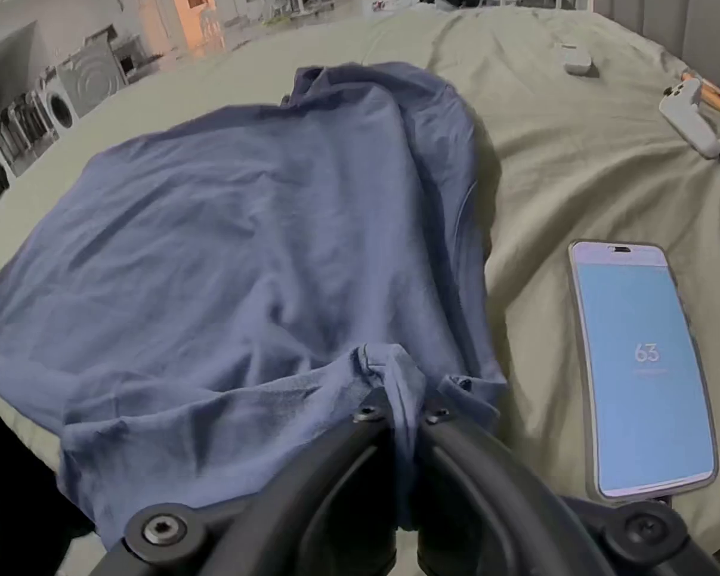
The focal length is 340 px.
(1) Find the distance between pixel [474, 273] and the camera.
A: 0.08 m
B: 0.18 m
Solution: B
(2) Depth reading at the shirt at [237, 253]?
A: 0.75 m
B: 0.25 m
C: 1.31 m
D: 0.43 m
Solution: B
(3) Now find how far the shirt at [237, 253] is from pixel [538, 217].
A: 0.11 m
B: 0.22 m
Solution: B
(4) Between pixel [553, 418] and pixel [626, 390], how far is it in meters? Roughly is fine.
Solution: 0.04 m
(5) For this image, is pixel [113, 245] less than 0.1 m away from the camera?
A: No
B: Yes
Solution: A
